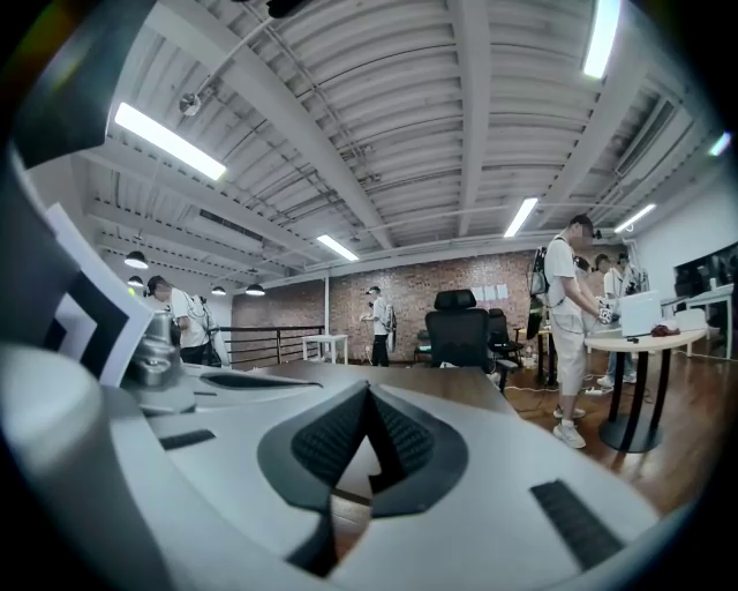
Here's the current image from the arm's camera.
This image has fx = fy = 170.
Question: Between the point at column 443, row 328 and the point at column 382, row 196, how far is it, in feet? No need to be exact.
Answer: 7 feet

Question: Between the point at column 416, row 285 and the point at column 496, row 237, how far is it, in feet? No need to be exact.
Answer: 7 feet

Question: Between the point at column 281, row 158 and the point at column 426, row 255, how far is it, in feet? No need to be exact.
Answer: 11 feet

